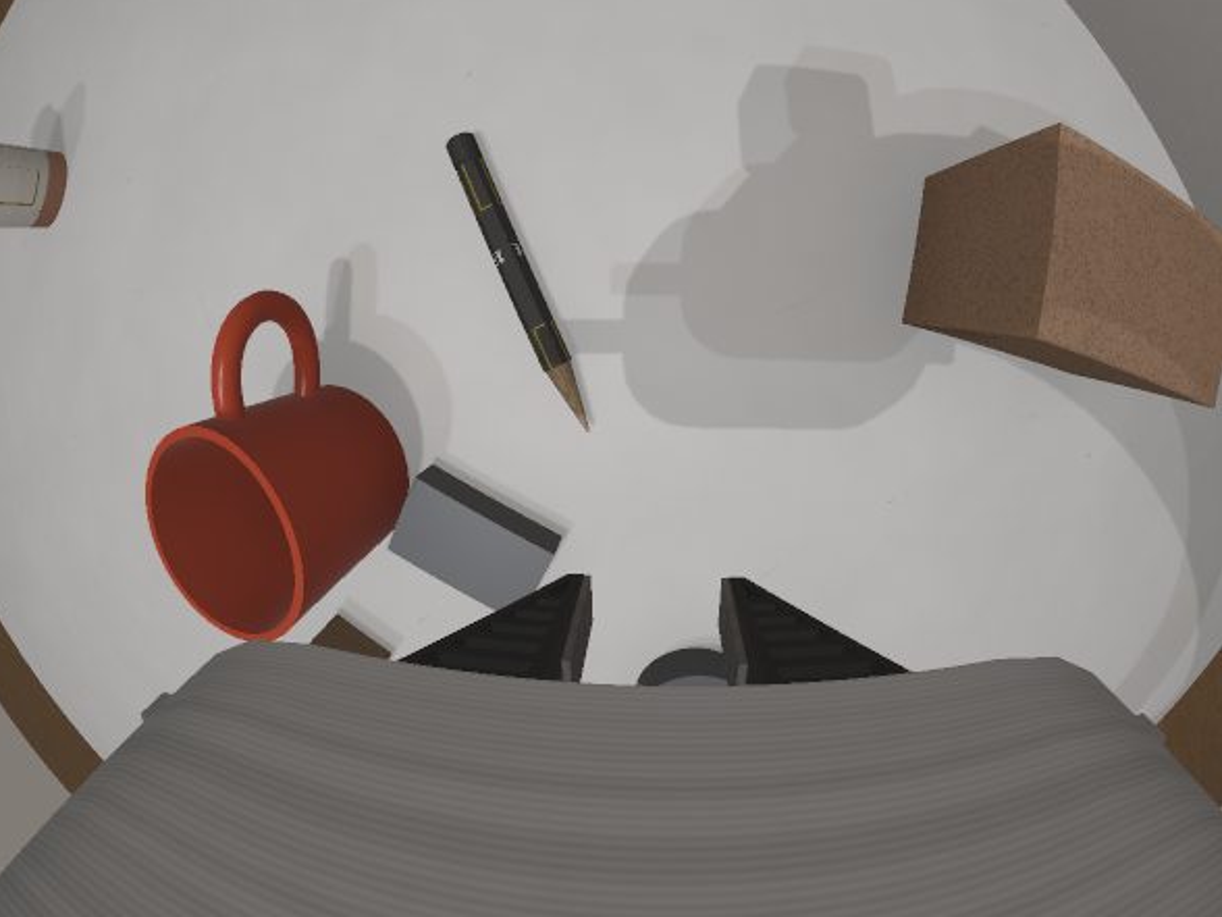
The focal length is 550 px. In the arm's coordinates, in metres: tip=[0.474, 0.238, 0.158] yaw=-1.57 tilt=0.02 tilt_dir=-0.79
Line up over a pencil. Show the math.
Pencil: at (514, 269)
Where the gripper would land: (654, 440)
Error right in the image ≈ -0.047 m
Error up in the image ≈ 0.058 m
Image right, in the arm's axes = (cos(yaw), sin(yaw)) = (cos(-1.57), sin(-1.57)) = (0.001, -1.000)
Image up, in the arm's axes = (-sin(yaw), cos(yaw)) = (1.000, 0.001)
Move = error right * image right + error up * image up = -0.047 * (0.001, -1.000) + 0.058 * (1.000, 0.001) = (0.058, 0.047) m
Goal = tip + move = (0.474, 0.238) + (0.058, 0.047) = (0.532, 0.285) m
Length of the move = sqrt(0.058^2 + 0.047^2) = 0.075 m
Lined up already (within 0.02 m)? 0.075 >= 0.02, so no
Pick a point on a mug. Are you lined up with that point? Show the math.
Mug: at (304, 468)
Where the gripper would land: (654, 440)
Error right in the image ≈ -0.100 m
Error up in the image ≈ 0.003 m
Image right, in the arm's axes = (cos(yaw), sin(yaw)) = (cos(-1.57), sin(-1.57)) = (0.001, -1.000)
Image up, in the arm's axes = (-sin(yaw), cos(yaw)) = (1.000, 0.001)
Move = error right * image right + error up * image up = -0.100 * (0.001, -1.000) + 0.003 * (1.000, 0.001) = (0.003, 0.100) m
Goal = tip + move = (0.474, 0.238) + (0.003, 0.100) = (0.477, 0.338) m
Length of the move = sqrt(0.003^2 + 0.100^2) = 0.100 m
Lined up (within 0.02 m)? 0.100 >= 0.02, so no
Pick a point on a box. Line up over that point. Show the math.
Box: at (1075, 267)
Where the gripper would land: (654, 440)
Error right in the image ≈ 0.100 m
Error up in the image ≈ 0.064 m
Image right, in the arm's axes = (cos(yaw), sin(yaw)) = (cos(-1.57), sin(-1.57)) = (0.001, -1.000)
Image up, in the arm's axes = (-sin(yaw), cos(yaw)) = (1.000, 0.001)
Move = error right * image right + error up * image up = 0.100 * (0.001, -1.000) + 0.064 * (1.000, 0.001) = (0.064, -0.100) m
Goal = tip + move = (0.474, 0.238) + (0.064, -0.100) = (0.538, 0.138) m
Length of the move = sqrt(0.064^2 + (-0.100)^2) = 0.119 m
Lined up already (within 0.02 m)? 0.119 >= 0.02, so no
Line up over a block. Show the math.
Block: at (472, 539)
Where the gripper would land: (654, 440)
Error right in the image ≈ -0.063 m
Error up in the image ≈ -0.034 m
Image right, in the arm's axes = (cos(yaw), sin(yaw)) = (cos(-1.57), sin(-1.57)) = (0.001, -1.000)
Image up, in the arm's axes = (-sin(yaw), cos(yaw)) = (1.000, 0.001)
Move = error right * image right + error up * image up = -0.063 * (0.001, -1.000) + (-0.034) * (1.000, 0.001) = (-0.034, 0.063) m
Goal = tip + move = (0.474, 0.238) + (-0.034, 0.063) = (0.440, 0.301) m
Length of the move = sqrt((-0.034)^2 + 0.063^2) = 0.072 m
Lined up already (within 0.02 m)? 0.072 >= 0.02, so no
